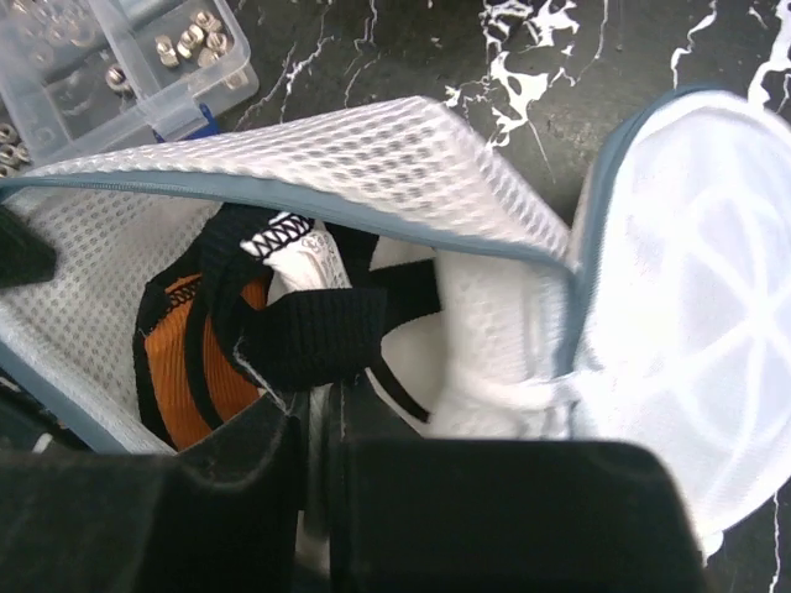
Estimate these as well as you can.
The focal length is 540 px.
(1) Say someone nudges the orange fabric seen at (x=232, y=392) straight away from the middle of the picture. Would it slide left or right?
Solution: left
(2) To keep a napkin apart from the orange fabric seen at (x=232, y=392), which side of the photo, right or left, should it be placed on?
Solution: right
